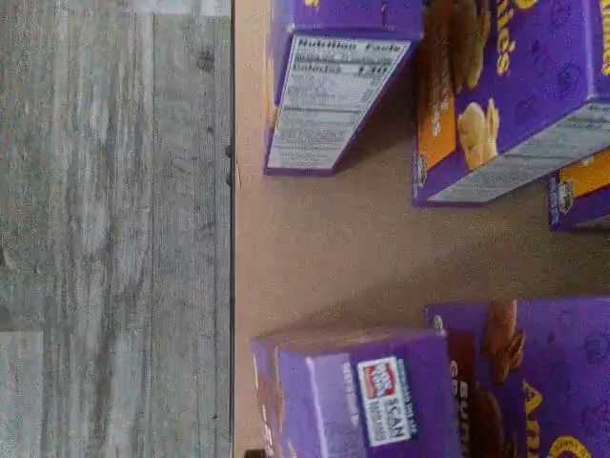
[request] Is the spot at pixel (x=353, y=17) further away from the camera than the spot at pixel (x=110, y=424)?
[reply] No
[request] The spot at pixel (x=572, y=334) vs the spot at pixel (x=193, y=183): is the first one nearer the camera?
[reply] Yes
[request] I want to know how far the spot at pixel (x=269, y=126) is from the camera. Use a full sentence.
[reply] From the lens, the spot at pixel (x=269, y=126) is about 295 mm away.
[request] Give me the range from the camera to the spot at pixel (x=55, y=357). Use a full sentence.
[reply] The spot at pixel (x=55, y=357) lies at roughly 421 mm from the camera.
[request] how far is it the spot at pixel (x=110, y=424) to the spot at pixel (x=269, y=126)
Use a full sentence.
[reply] The real-world distance between the spot at pixel (x=110, y=424) and the spot at pixel (x=269, y=126) is approximately 262 mm.
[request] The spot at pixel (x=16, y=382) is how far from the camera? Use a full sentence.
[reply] The depth of the spot at pixel (x=16, y=382) is 416 mm.
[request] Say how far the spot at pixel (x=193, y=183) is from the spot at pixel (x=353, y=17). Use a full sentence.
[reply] The spot at pixel (x=193, y=183) and the spot at pixel (x=353, y=17) are 283 mm apart.
